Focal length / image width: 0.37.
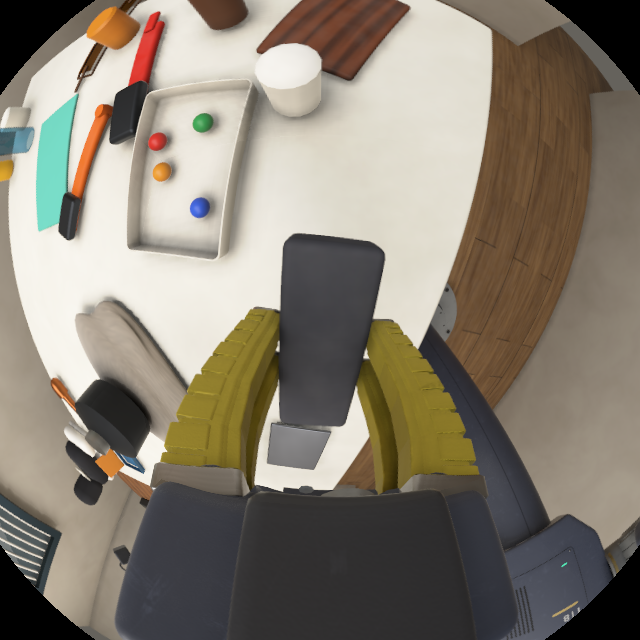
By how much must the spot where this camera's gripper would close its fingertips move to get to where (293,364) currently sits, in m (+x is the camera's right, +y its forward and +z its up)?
(-0.016, -0.012, -0.008)

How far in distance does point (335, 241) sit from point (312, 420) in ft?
0.396

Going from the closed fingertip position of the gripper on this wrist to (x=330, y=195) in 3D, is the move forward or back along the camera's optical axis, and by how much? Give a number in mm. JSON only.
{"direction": "forward", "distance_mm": 99}

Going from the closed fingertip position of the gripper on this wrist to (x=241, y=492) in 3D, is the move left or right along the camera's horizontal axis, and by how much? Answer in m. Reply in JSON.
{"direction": "left", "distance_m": 0.020}

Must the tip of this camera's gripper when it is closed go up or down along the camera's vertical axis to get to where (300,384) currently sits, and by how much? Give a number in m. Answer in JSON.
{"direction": "down", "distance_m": 0.022}

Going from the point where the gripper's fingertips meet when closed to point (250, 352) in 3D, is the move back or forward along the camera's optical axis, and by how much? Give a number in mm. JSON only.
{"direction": "back", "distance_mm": 48}

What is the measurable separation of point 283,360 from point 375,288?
65 millimetres

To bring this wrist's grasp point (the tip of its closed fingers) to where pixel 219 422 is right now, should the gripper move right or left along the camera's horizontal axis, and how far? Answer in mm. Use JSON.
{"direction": "left", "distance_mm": 32}

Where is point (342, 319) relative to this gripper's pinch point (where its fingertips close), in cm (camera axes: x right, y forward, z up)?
(1.1, -2.6, 1.8)

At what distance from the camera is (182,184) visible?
22.8 cm

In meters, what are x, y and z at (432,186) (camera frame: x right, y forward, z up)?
(0.138, 0.234, 0.163)

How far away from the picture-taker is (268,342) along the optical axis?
0.353 feet

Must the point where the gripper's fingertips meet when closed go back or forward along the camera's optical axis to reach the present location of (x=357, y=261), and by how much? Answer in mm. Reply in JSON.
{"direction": "back", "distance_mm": 40}

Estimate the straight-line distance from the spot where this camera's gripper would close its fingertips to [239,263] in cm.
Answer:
19.3

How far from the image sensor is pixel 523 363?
1329 mm

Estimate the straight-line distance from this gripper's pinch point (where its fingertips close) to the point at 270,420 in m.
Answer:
0.342

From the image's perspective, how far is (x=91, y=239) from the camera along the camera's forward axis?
0.249 meters

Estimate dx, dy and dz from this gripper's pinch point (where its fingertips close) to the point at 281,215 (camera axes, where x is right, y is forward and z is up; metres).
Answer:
(-0.046, 0.110, 0.140)

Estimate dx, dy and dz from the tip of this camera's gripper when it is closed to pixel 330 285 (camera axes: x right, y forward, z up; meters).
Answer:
(0.004, -0.034, 0.034)

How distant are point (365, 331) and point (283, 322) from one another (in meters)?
0.044
